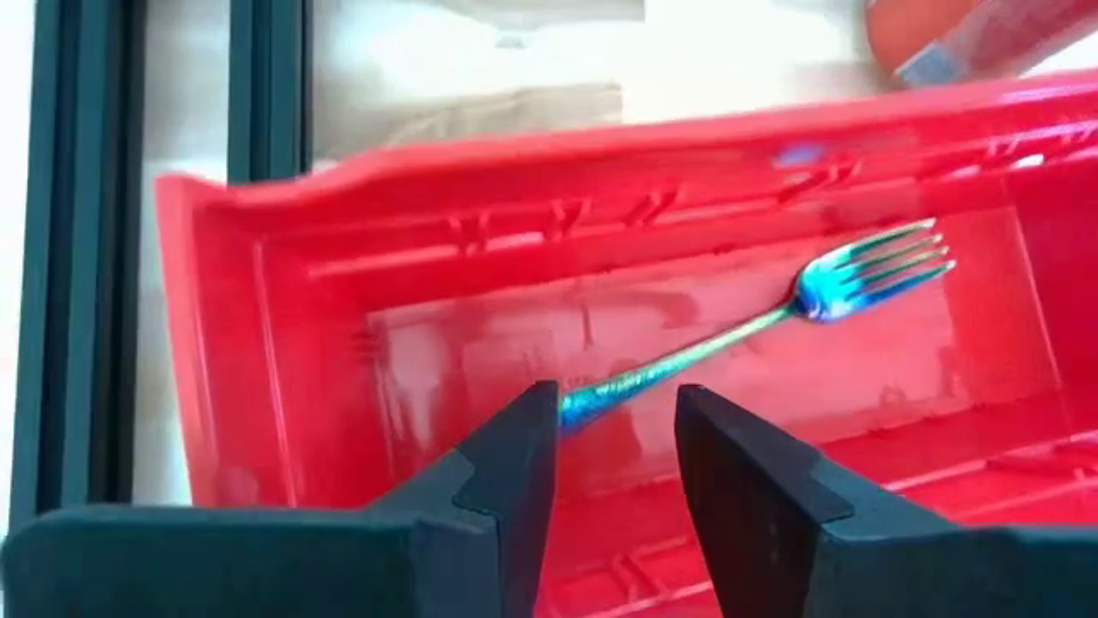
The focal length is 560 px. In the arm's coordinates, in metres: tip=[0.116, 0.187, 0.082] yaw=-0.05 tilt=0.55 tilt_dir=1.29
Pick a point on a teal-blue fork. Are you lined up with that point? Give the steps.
Teal-blue fork: at (755, 318)
Where the gripper would land: (549, 414)
Gap right in the image ≈ 0.078 m
Gap up in the image ≈ 0.036 m
Image right, in the arm's axes = (cos(yaw), sin(yaw)) = (cos(-0.05), sin(-0.05)) = (0.999, -0.050)
Image up, in the arm's axes = (-sin(yaw), cos(yaw)) = (0.050, 0.999)
Move = gap right * image right + gap up * image up = 0.078 * (0.999, -0.050) + 0.036 * (0.050, 0.999) = (0.080, 0.032) m
New position = tip + move = (0.116, 0.187) + (0.080, 0.032) = (0.196, 0.219) m
Distance to move = sqrt(0.080^2 + 0.032^2) = 0.086 m
Lined up (within 0.02 m)? 0.086 >= 0.02, so no
